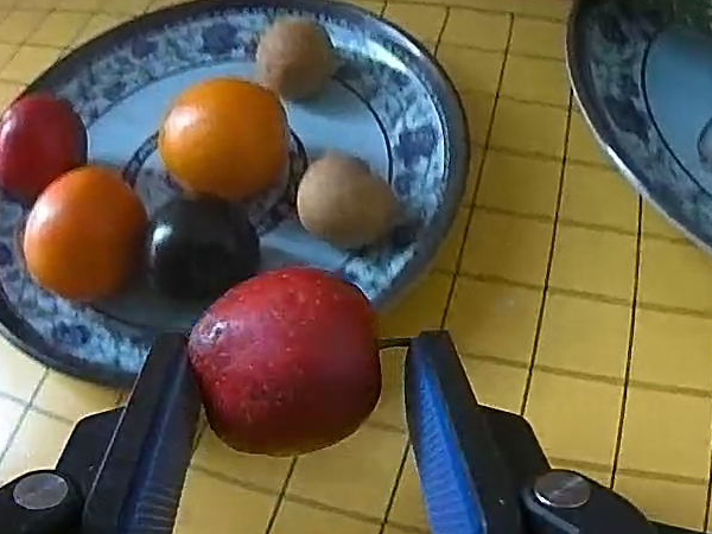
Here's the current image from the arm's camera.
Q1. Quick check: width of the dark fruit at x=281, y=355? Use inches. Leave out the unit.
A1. 1.1

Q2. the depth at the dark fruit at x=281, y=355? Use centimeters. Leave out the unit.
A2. 10.4

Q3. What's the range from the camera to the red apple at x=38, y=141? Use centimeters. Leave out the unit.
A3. 19.6

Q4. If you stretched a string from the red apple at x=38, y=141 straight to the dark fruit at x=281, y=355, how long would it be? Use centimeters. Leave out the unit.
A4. 12.1

